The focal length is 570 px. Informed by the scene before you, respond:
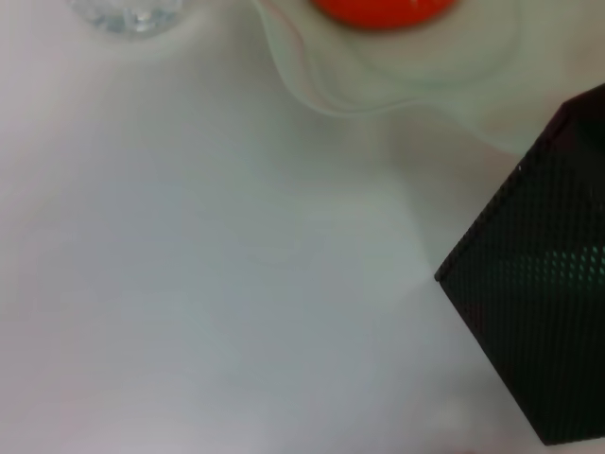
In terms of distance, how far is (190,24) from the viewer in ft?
0.878

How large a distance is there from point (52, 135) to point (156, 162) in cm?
4.5

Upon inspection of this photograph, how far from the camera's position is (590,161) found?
122 mm

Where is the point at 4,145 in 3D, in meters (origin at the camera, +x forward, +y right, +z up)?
(0.236, -0.124, 0.034)

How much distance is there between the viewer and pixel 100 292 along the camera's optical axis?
0.698 feet

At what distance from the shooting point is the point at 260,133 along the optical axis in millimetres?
245

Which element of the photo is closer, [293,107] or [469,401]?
[469,401]

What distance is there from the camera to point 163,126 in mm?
244

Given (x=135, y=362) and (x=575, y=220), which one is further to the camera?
(x=135, y=362)

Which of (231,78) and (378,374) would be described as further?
(231,78)

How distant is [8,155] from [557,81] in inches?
9.40

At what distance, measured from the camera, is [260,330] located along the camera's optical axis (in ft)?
0.690

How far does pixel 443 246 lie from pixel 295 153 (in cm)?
7.2

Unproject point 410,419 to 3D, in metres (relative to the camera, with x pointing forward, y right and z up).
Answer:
(0.200, 0.035, -0.066)

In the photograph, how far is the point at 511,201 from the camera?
0.505 ft

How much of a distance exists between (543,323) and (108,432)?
0.143 meters

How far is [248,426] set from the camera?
0.197m
